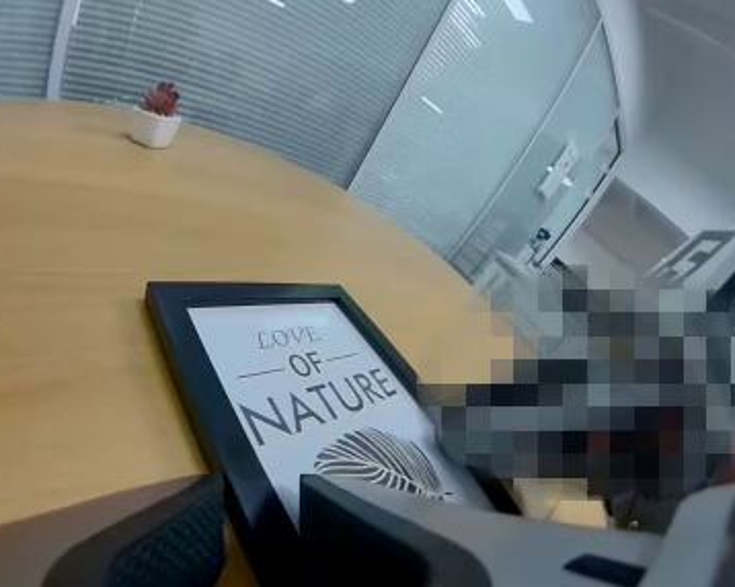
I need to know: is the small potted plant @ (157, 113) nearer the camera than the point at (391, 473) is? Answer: nope
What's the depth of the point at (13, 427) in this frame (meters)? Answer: Its depth is about 0.05 m.
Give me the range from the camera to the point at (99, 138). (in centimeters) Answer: Close to 28 cm.
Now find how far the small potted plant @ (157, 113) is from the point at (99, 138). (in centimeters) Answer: Somewhere around 8 cm.
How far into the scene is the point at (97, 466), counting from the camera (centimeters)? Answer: 7 cm.
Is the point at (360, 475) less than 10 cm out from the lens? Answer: nope
